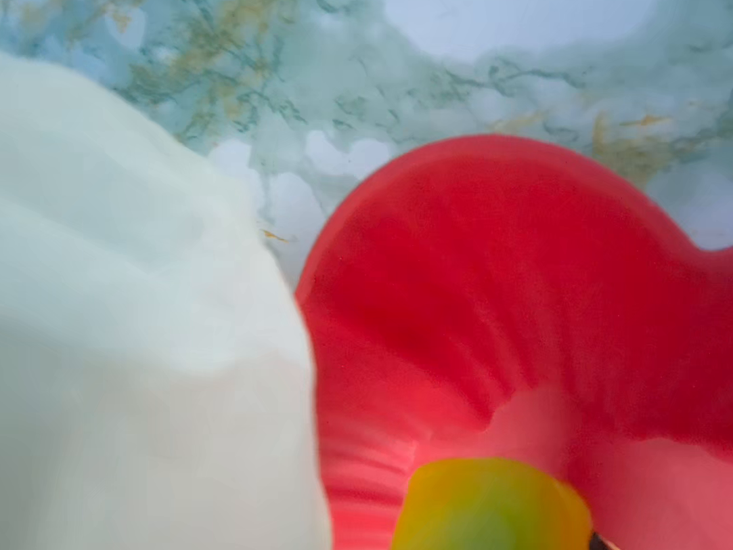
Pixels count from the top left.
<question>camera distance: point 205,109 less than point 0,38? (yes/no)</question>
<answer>Yes</answer>
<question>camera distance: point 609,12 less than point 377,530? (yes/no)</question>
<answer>Yes</answer>
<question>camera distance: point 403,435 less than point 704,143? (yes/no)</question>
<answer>No</answer>
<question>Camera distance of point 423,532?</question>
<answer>Around 75mm</answer>
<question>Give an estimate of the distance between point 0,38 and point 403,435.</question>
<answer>Around 289mm</answer>
